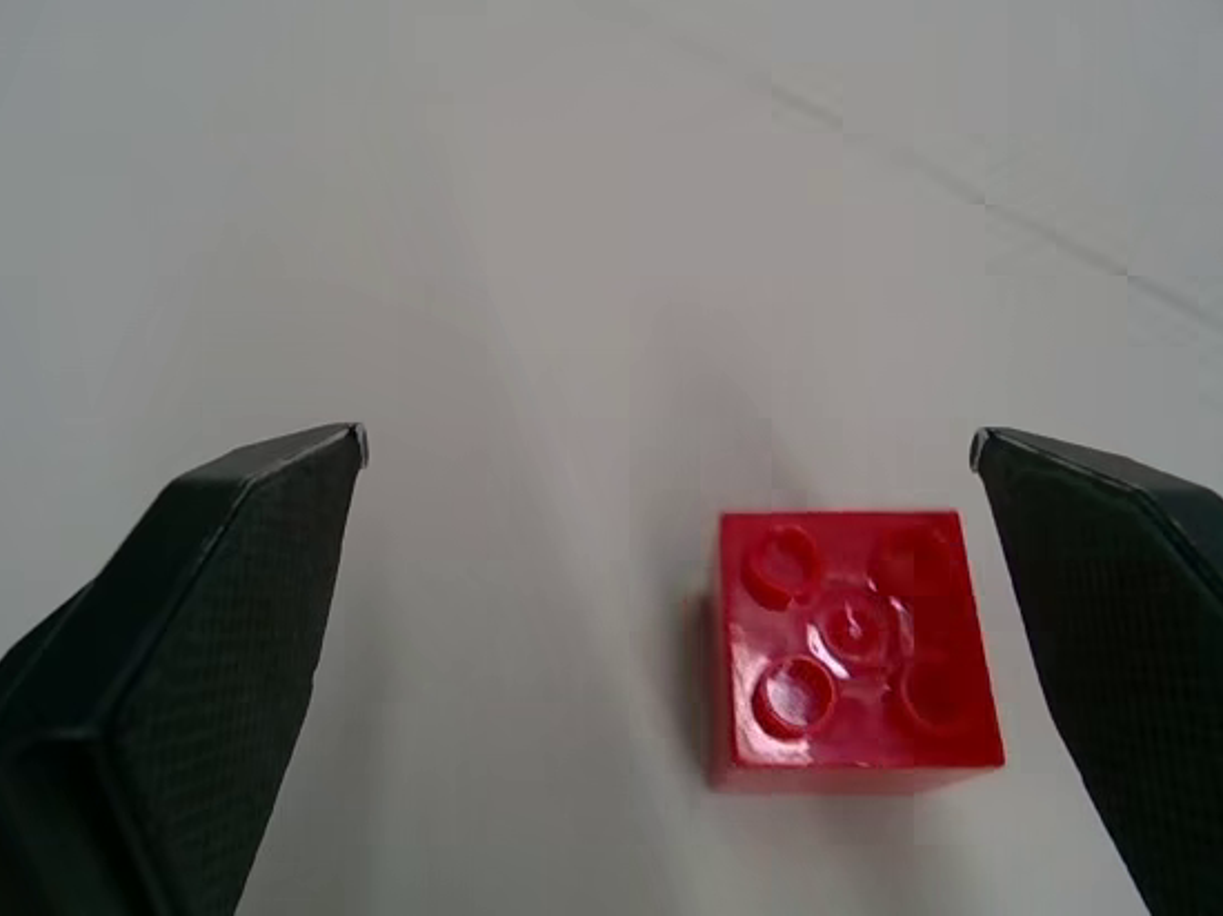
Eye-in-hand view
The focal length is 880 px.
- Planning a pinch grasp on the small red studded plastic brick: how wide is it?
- about 3.2 centimetres
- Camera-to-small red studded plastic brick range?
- about 10.8 centimetres
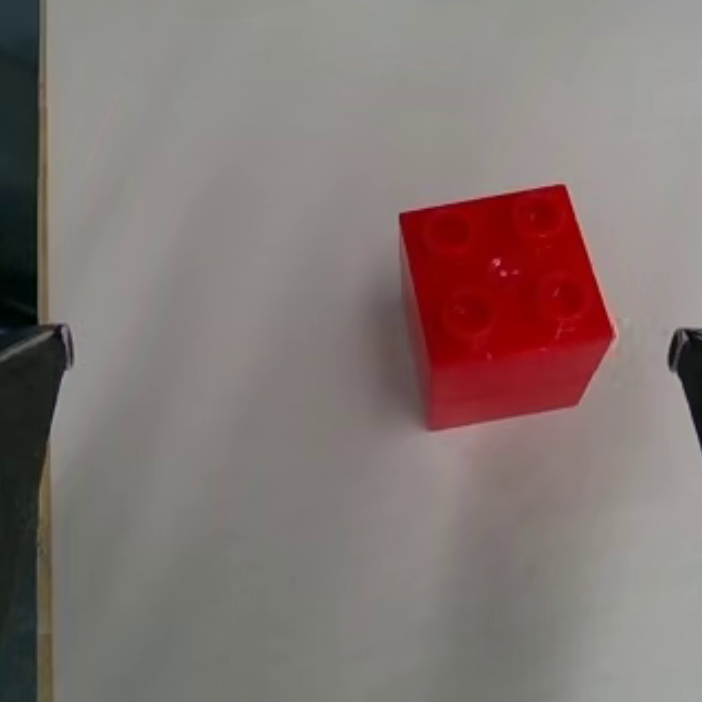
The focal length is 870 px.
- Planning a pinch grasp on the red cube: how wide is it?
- about 3.2 centimetres
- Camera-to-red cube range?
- about 14.3 centimetres
